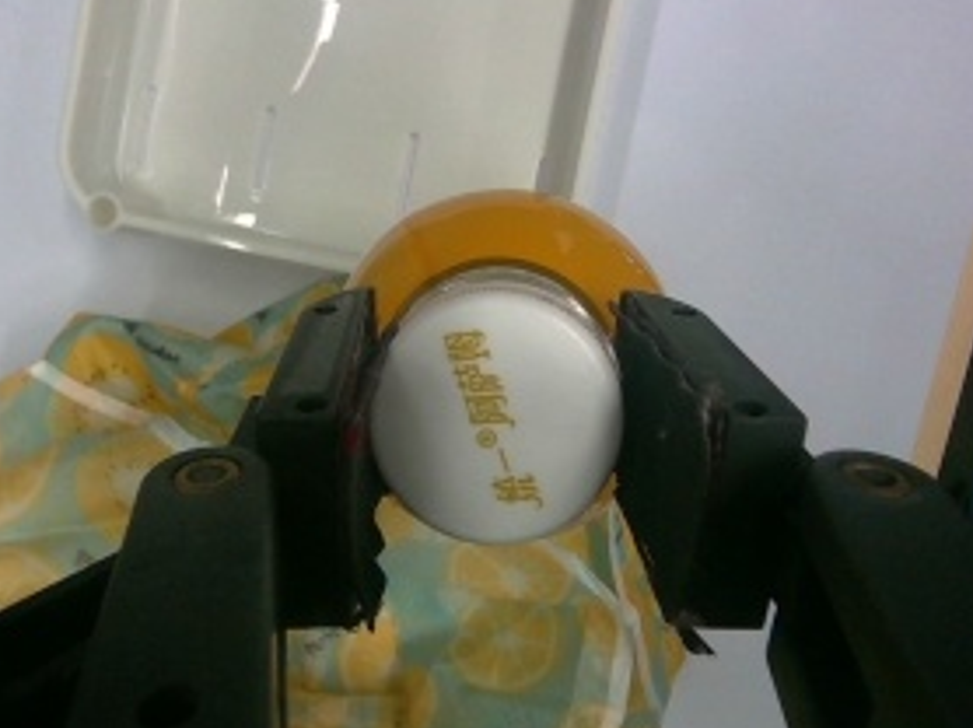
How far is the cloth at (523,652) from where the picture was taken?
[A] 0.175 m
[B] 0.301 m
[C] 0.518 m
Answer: B
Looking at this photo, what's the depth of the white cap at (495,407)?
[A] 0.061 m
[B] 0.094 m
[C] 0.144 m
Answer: B
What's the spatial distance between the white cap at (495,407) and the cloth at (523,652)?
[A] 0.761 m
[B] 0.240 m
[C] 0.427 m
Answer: B
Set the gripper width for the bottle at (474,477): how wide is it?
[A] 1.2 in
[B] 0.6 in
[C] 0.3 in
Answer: A
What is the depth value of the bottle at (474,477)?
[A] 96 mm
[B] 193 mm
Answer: A
